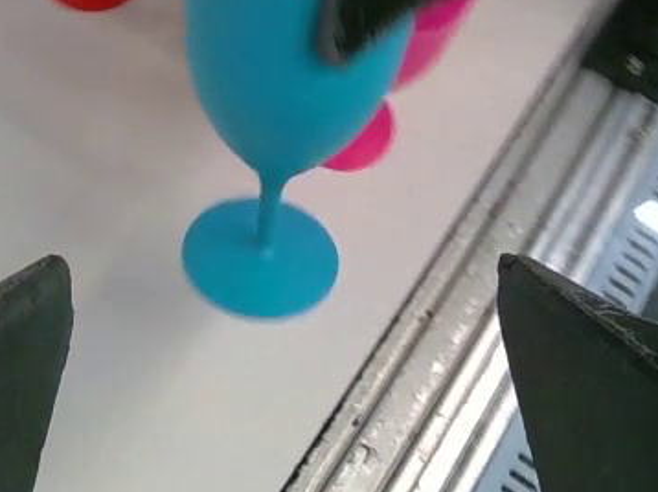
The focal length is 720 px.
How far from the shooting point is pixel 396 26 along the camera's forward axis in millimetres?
206

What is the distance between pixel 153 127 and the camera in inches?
18.67

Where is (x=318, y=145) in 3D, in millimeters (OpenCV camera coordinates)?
(-4, -35, 244)

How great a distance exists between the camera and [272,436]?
42.5 centimetres

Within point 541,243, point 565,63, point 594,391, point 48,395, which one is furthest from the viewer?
point 565,63

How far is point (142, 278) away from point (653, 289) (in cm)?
33.4

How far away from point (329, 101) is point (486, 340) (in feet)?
0.90

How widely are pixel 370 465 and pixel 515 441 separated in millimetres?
90

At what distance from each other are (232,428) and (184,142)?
18.7cm

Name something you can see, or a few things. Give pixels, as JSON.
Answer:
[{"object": "blue wine glass", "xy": [261, 55]}]

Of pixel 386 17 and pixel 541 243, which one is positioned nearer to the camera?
pixel 386 17

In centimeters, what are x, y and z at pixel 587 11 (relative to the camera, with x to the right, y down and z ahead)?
(20.4, -18.5, 55.9)

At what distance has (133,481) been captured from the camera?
0.41 meters

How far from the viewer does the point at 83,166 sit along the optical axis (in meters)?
0.46

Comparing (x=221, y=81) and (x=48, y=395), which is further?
(x=221, y=81)

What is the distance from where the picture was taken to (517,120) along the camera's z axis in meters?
0.52

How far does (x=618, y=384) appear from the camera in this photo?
0.324 ft

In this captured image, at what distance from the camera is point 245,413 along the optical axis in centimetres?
42.6
